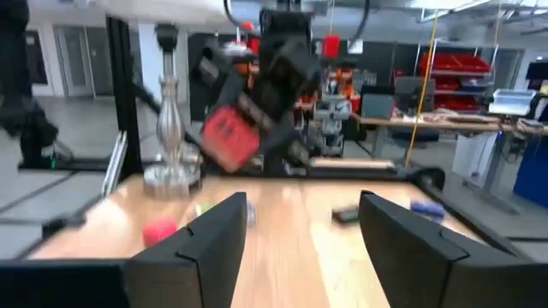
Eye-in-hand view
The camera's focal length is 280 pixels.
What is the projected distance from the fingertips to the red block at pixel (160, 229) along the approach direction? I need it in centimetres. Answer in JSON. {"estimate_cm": 24.0}
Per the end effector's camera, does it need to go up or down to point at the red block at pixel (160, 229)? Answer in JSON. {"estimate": "down"}
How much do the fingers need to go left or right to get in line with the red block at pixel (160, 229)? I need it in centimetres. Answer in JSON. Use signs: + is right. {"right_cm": -17.7}
